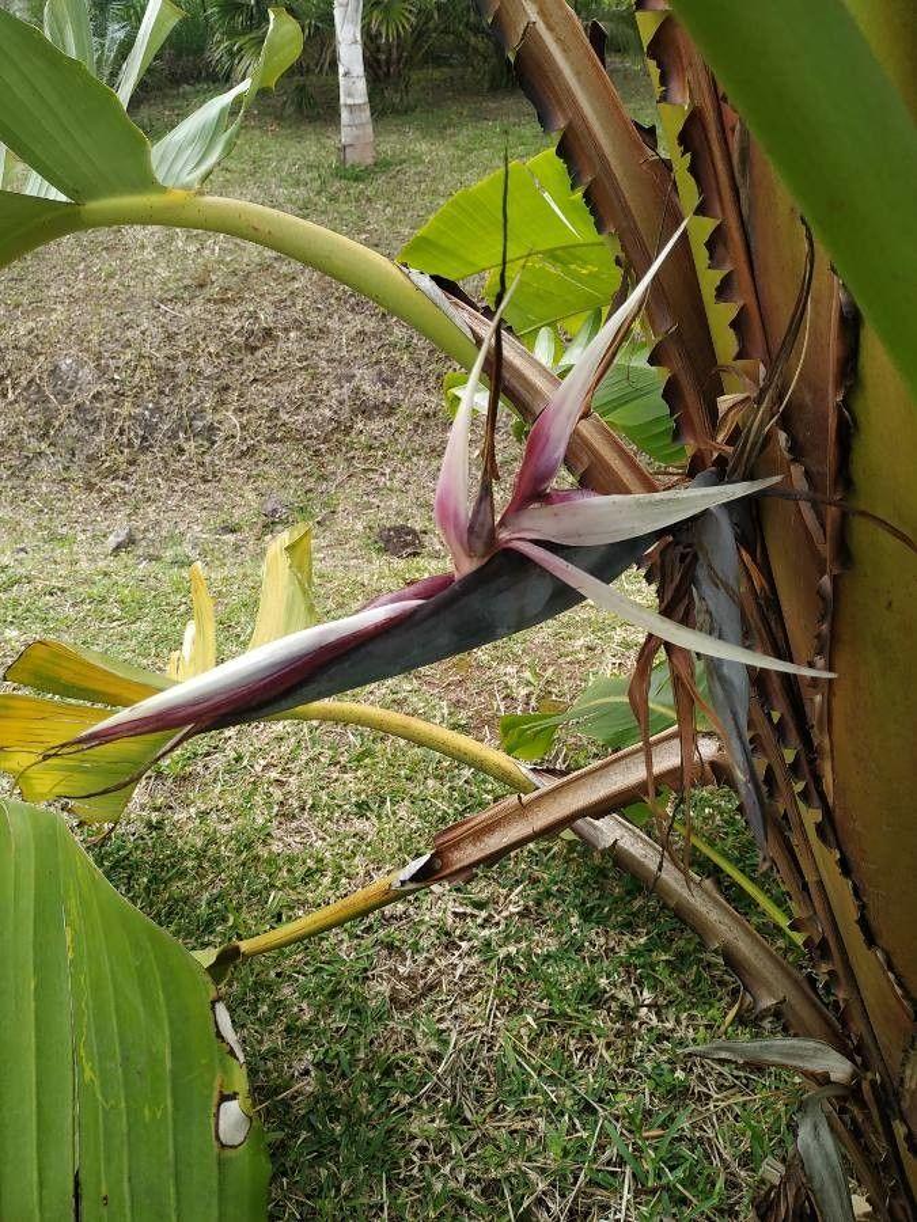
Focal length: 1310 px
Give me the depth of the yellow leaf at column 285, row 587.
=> approximately 37.0 inches
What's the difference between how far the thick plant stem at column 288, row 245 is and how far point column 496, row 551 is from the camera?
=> approximately 9.5 inches
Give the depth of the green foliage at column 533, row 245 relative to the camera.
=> approximately 39.0 inches
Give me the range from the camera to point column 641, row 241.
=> approximately 23.8 inches
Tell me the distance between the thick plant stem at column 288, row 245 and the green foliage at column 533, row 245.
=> approximately 12.2 inches
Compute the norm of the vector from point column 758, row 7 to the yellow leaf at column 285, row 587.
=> approximately 23.6 inches
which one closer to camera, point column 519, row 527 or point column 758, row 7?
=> point column 758, row 7
